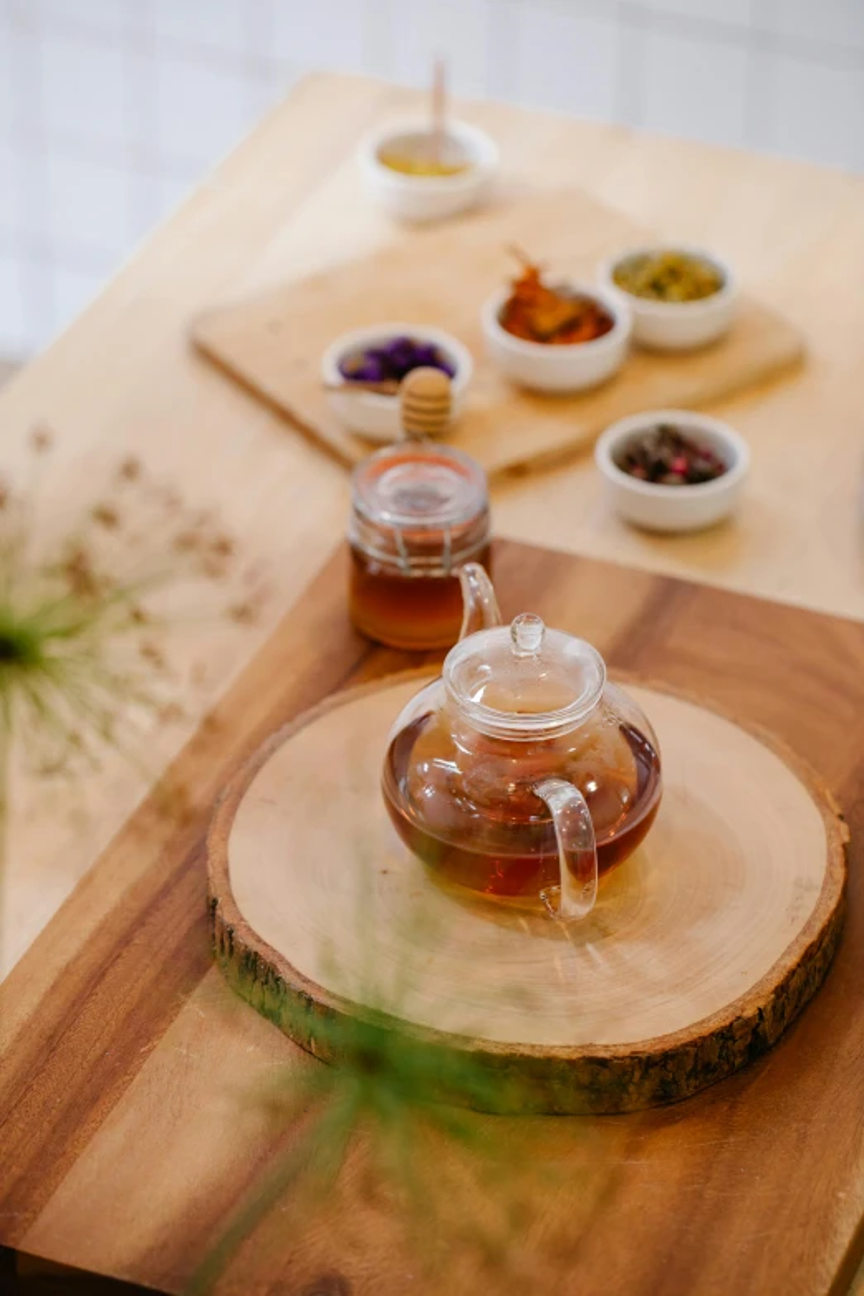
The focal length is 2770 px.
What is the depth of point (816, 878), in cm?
122.2
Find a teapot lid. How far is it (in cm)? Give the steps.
Location: (523, 679)
Opposite edges: (444, 676), (604, 681)
Size in the image = √((604 − 444)² + (681 − 676)²) = 160 px
Actual size ≈ 6.9 cm
Depth = focal length × actual size / size in the image = 2770 × 6.9 / 160 = 119.5 cm
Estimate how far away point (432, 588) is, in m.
1.412
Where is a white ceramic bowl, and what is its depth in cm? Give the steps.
Location: (674, 499)
Opposite edges: (598, 467), (745, 475)
Size in the image = √((745 − 598)² + (475 − 467)²) = 147 px
Actual size ≈ 8.4 cm
Depth = focal length × actual size / size in the image = 2770 × 8.4 / 147 = 158.3 cm
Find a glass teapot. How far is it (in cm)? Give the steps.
Location: (522, 762)
Opposite edges: (469, 563), (561, 917)
Size in the image = √((561 − 469)² + (917 − 563)²) = 366 px
Actual size ≈ 15.8 cm
Depth = focal length × actual size / size in the image = 2770 × 15.8 / 366 = 119.6 cm
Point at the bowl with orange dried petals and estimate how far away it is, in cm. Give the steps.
Location: (556, 333)
Opposite edges: (482, 320), (628, 345)
Size in the image = √((628 − 482)² + (345 − 320)²) = 148 px
Actual size ≈ 9.0 cm
Depth = focal length × actual size / size in the image = 2770 × 9.0 / 148 = 168.4 cm
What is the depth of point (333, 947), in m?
1.189
